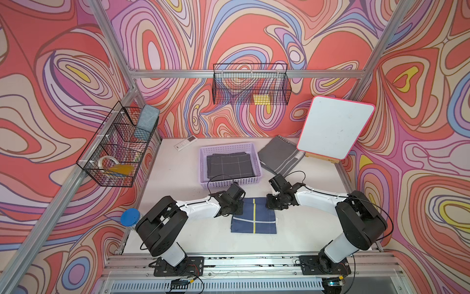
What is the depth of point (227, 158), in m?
1.09
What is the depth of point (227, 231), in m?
0.84
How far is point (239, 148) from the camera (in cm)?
111.1
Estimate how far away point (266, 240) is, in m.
0.83
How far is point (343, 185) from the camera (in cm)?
100.3
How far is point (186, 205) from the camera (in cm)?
51.0
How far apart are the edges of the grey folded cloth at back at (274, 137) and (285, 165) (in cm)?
22.4
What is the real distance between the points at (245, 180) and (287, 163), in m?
0.29
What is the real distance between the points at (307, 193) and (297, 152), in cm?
55.2
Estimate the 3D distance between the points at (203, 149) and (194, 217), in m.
0.59
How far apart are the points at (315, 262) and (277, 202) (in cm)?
28.9
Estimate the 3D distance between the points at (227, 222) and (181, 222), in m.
0.45
